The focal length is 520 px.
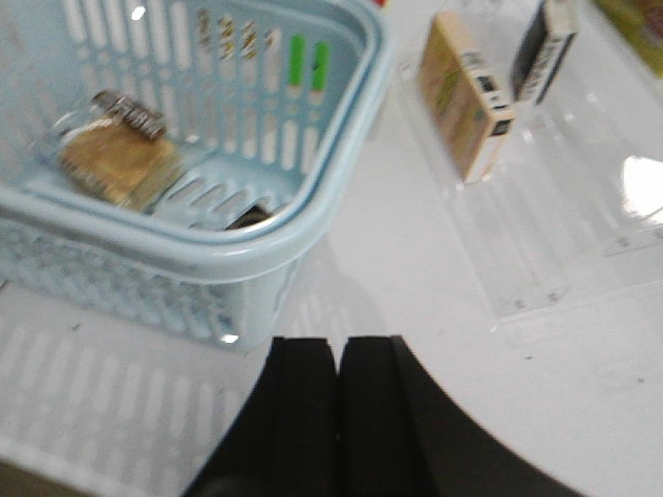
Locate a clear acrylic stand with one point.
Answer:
[562,250]

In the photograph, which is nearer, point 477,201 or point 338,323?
point 338,323

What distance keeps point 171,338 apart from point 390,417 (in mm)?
346

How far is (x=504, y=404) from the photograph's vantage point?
1.301ft

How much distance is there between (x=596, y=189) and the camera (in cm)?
52.5

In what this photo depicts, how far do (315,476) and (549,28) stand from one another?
17.03 inches

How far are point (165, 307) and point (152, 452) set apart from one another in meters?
0.101

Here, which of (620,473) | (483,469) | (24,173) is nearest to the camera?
(483,469)

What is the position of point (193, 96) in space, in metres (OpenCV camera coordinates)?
(-0.118, -0.129, 0.439)

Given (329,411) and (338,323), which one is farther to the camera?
(338,323)

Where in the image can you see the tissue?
(255, 217)

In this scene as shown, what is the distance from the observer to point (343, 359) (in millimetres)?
107

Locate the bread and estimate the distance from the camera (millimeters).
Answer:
(112, 158), 428 millimeters

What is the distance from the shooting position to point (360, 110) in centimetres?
28.8

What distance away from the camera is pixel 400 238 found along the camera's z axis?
1.556 feet

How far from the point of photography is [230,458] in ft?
0.252

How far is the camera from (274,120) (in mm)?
438

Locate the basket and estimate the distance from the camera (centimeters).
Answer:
(259, 243), 23.4 centimeters

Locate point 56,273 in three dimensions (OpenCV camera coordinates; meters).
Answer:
(-0.189, 0.017, 0.357)

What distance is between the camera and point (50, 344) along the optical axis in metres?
0.395

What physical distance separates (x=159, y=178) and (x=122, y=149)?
0.124 ft
